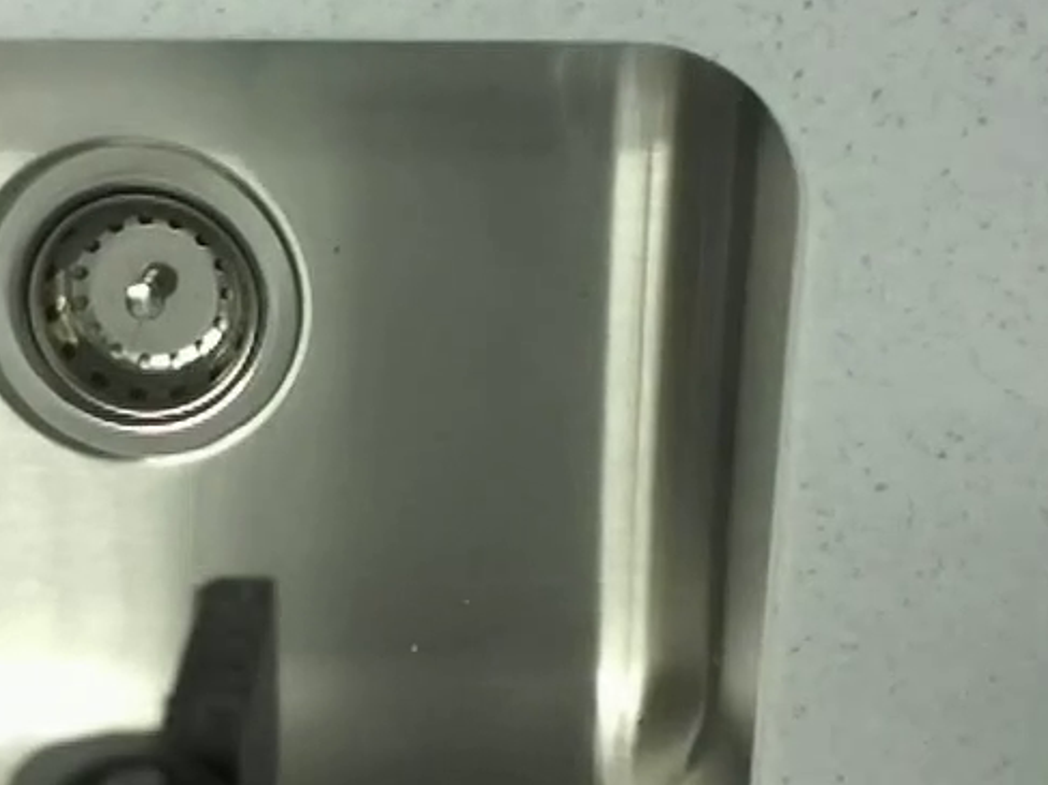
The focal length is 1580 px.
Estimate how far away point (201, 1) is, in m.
0.374
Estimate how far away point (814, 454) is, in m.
0.409
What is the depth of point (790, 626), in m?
0.425
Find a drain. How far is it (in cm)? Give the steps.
Pixel: (138, 291)
Edges: (137, 143), (137, 457)
Span in the image = 457 − 143 = 314 px
True span ≈ 11.5 cm
Distance from the camera = focal length × true span ÷ span in the image = 1580 × 11.5 ÷ 314 = 57.9 cm
